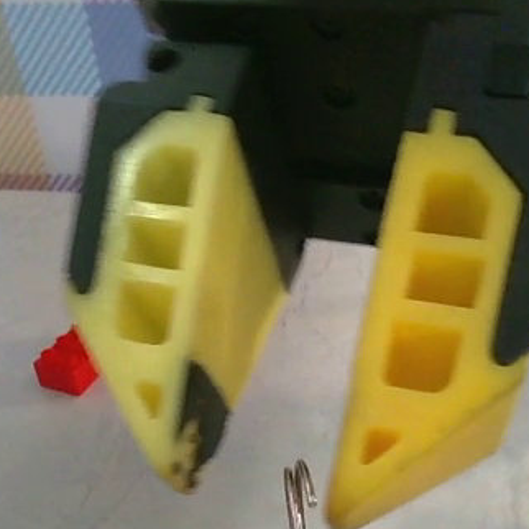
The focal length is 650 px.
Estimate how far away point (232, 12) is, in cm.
11.4
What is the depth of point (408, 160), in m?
0.099
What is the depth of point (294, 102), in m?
0.129
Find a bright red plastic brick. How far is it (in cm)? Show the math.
Pixel: (63, 367)
Edge pixels: (52, 346), (77, 394)
Size in the image = sqrt((77 - 52)**2 + (394 - 346)**2) = 54 px
True size ~ 3.6 cm
Depth = focal length * true size / size in the image = 650 * 3.6 / 54 = 43.3 cm
